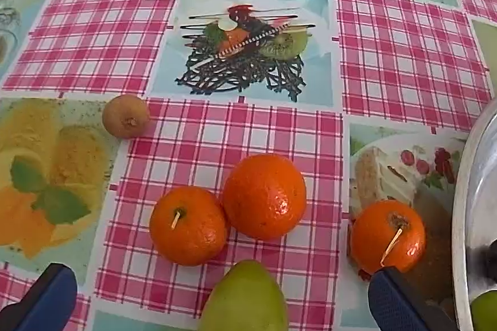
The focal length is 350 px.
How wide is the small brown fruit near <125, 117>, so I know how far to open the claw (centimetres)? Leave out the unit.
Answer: 2.6
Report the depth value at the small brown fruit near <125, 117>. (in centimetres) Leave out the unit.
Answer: 18.5
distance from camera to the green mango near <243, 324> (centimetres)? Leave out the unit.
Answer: 12.6
